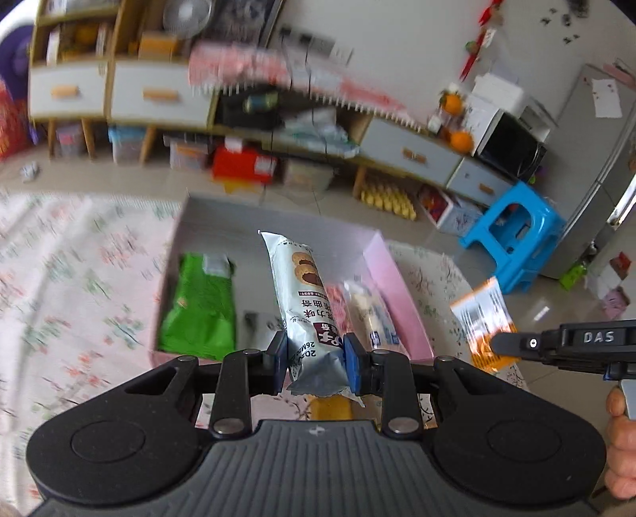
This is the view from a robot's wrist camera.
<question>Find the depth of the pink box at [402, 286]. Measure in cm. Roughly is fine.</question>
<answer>Looks like 32 centimetres.</answer>
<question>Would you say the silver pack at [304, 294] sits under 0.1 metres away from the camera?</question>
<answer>no</answer>
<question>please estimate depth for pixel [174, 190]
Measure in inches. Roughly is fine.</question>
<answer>It's about 34 inches away.</answer>
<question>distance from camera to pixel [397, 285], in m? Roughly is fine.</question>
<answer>The depth is 0.33 metres.</answer>
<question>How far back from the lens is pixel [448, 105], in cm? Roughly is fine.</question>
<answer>Somewhere near 102 centimetres.</answer>
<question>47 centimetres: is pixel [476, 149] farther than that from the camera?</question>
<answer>yes</answer>
